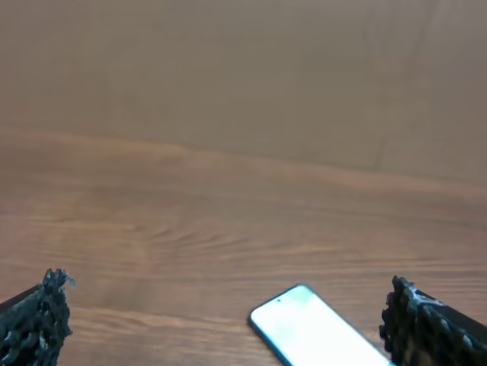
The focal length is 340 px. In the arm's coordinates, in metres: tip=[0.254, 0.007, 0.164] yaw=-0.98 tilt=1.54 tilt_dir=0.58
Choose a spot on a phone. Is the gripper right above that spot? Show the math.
Phone: at (311, 339)
Spot straight below the gripper: below the picture
Error right in the picture ≈ 0.097 m
Error up in the picture ≈ 0.121 m
Picture right, in the arm's axes = (cos(yaw), sin(yaw)) = (cos(-0.98), sin(-0.98)) = (0.557, -0.830)
Picture up, in the arm's axes = (-sin(yaw), cos(yaw)) = (0.830, 0.557)
Move = error right * picture right + error up * picture up = 0.097 * (0.557, -0.830) + 0.121 * (0.830, 0.557) = (0.154, -0.013) m
Goal = tip + move = (0.254, 0.007) + (0.154, -0.013) = (0.408, -0.006) m
Length of the move = sqrt(0.154^2 + (-0.013)^2) = 0.155 m
Lined up (within 0.02 m)? 0.155 >= 0.02, so no
